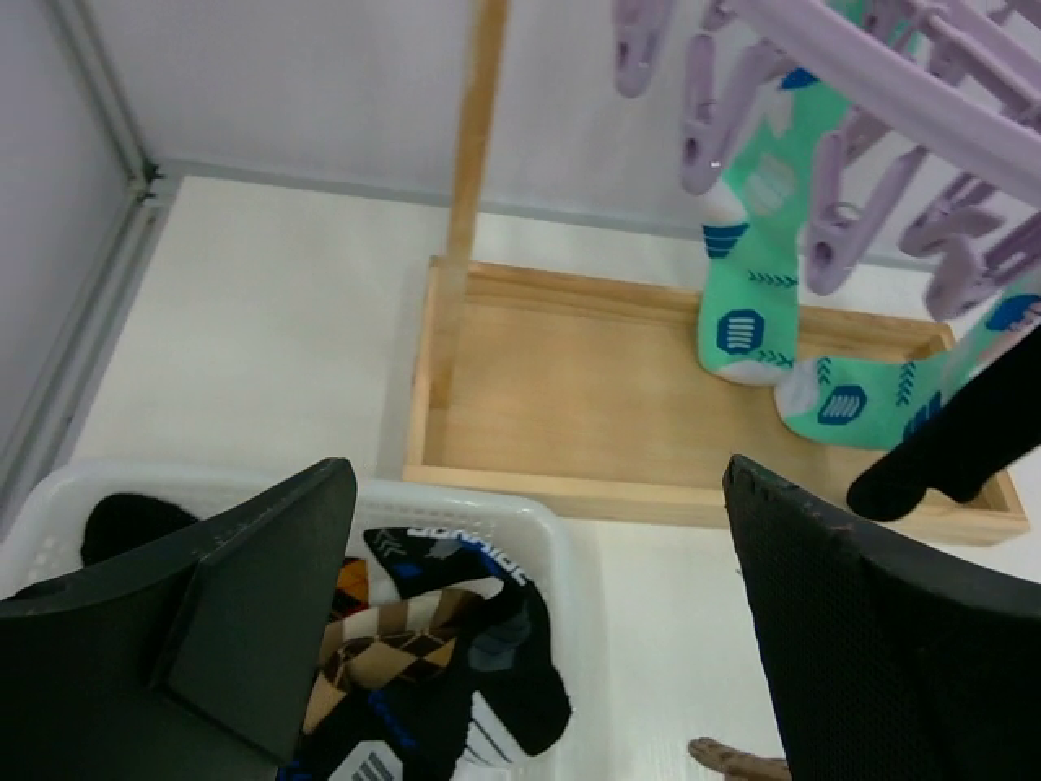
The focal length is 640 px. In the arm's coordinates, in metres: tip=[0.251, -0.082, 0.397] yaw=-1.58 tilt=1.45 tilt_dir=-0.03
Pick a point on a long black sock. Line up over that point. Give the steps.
Long black sock: at (988, 427)
Going straight down, the gripper lands at: (449, 675)
Offset right in the picture ≈ 0.317 m
Offset up in the picture ≈ 0.132 m
Picture right, in the arm's axes = (cos(yaw), sin(yaw)) = (cos(-1.58), sin(-1.58)) = (-0.009, -1.000)
Picture up, in the arm's axes = (-sin(yaw), cos(yaw)) = (1.000, -0.009)
Move = offset right × picture right + offset up × picture up = 0.317 × (-0.009, -1.000) + 0.132 × (1.000, -0.009) = (0.129, -0.318) m
Goal = tip + move = (0.251, -0.082) + (0.129, -0.318) = (0.380, -0.400) m
Distance to move = √(0.129² + (-0.318)²) = 0.343 m
Lined up before the move (within 0.02 m)? 0.343 ≥ 0.02, so no
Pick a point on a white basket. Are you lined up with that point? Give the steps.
White basket: at (41, 545)
Going straight down, the gripper lands at: (449, 675)
Offset right in the picture ≈ -0.256 m
Offset up in the picture ≈ 0.064 m
Picture right, in the arm's axes = (cos(yaw), sin(yaw)) = (cos(-1.58), sin(-1.58)) = (-0.009, -1.000)
Picture up, in the arm's axes = (-sin(yaw), cos(yaw)) = (1.000, -0.009)
Move = offset right × picture right + offset up × picture up = -0.256 × (-0.009, -1.000) + 0.064 × (1.000, -0.009) = (0.066, 0.255) m
Goal = tip + move = (0.251, -0.082) + (0.066, 0.255) = (0.317, 0.173) m
Distance to move = √(0.066² + 0.255²) = 0.263 m
Lined up (within 0.02 m)? 0.263 ≥ 0.02, so no
